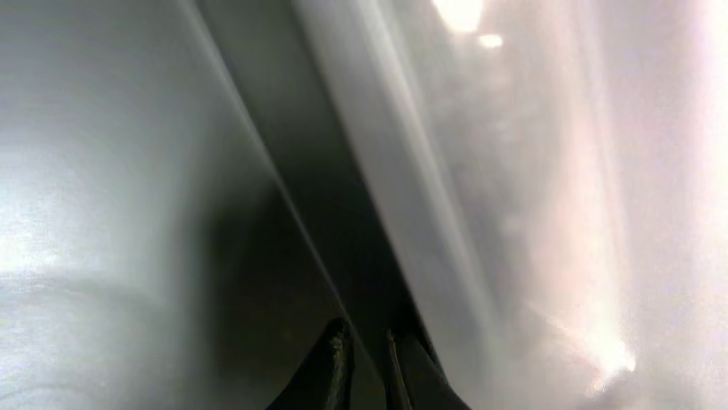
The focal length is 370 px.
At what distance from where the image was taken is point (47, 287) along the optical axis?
9.2 cm

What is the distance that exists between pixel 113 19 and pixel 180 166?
0.121 ft

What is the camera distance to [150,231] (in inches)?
3.90

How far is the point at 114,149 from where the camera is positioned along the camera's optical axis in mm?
92

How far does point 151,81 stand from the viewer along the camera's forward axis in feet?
0.306

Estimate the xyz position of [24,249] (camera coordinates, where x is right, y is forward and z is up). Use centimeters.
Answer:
(-8.3, 8.8, -1.1)

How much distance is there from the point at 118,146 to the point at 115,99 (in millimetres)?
11

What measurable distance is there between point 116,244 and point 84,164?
0.022 m

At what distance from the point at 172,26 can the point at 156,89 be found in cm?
1.6

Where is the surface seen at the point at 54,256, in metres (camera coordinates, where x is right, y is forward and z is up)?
(-0.078, 0.091, -0.013)

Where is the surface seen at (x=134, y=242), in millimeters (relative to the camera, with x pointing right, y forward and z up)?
(-62, 98, -10)

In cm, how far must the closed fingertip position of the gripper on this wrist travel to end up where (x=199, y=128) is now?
7.0

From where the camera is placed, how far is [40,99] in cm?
8.4

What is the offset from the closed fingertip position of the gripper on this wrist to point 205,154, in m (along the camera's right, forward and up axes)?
(-0.043, 0.006, 0.048)

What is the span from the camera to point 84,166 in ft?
0.294

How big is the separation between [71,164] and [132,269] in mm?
30

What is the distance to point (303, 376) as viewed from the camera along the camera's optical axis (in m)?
0.064

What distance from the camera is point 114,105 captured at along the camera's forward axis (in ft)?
0.296

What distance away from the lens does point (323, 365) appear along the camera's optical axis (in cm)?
6.8

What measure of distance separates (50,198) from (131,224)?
18mm
